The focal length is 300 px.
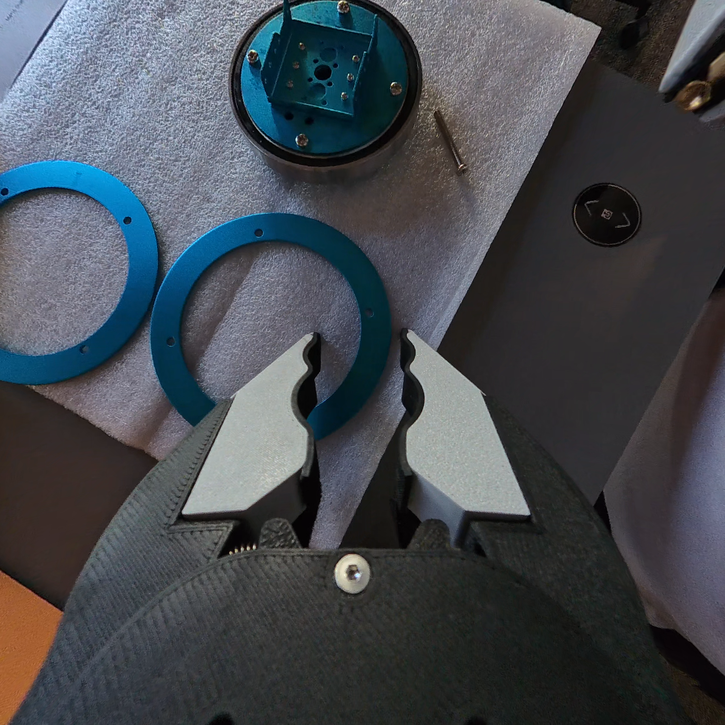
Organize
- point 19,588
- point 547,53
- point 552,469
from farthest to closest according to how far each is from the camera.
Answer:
point 547,53 → point 19,588 → point 552,469

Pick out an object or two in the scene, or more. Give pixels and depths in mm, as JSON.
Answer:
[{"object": "white foam sheet", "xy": [118, 98], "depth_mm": 169}]

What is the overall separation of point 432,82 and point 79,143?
196 mm

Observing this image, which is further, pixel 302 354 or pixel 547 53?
pixel 547 53

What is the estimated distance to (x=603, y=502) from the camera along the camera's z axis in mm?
220

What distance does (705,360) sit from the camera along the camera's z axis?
0.162 metres

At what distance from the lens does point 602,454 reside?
14.8 cm

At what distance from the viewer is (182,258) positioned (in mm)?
156

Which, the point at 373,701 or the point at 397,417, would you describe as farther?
the point at 397,417

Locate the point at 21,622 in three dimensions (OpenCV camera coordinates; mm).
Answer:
(-149, 114, 133)

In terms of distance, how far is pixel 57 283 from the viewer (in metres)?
0.160

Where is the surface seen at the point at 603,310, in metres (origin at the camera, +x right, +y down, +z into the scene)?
(0.123, -0.026, 0.155)

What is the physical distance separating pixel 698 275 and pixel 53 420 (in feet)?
1.107

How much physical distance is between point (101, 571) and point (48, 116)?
24.3 centimetres

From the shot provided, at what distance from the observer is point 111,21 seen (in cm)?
17.3

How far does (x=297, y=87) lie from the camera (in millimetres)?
145

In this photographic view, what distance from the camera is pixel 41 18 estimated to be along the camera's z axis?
0.177 meters

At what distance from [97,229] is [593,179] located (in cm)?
26.4
